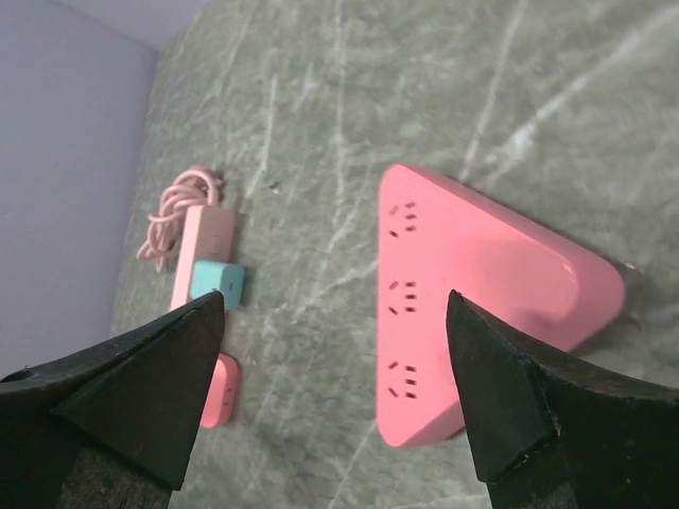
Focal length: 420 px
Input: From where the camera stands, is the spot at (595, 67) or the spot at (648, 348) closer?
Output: the spot at (648, 348)
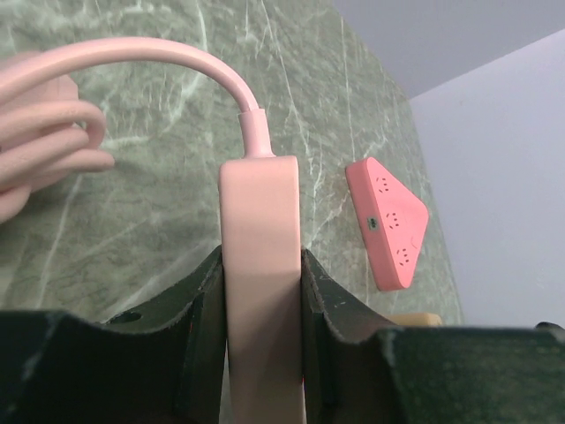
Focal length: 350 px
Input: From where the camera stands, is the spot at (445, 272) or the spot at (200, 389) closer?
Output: the spot at (200, 389)
